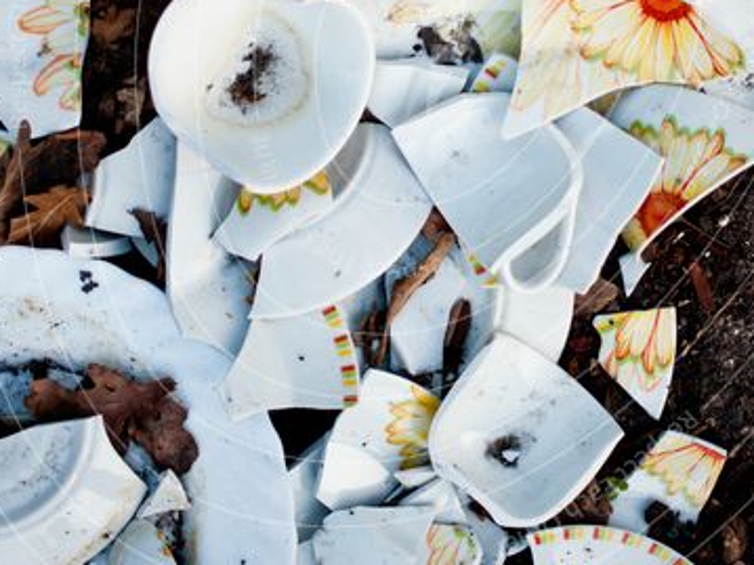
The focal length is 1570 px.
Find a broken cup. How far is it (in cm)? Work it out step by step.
Pixel: (261, 76)
Opposite edges: (156, 28), (358, 120)
Size in pixels = sqrt((358 - 156)**2 + (120 - 28)**2) = 222 px
True size ~ 9.0 cm
Distance from the camera = focal length * true size / size in pixels = 1570 * 9.0 / 222 = 63.6 cm
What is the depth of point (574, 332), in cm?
67.9
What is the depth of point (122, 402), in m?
0.650
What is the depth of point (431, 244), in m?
0.664
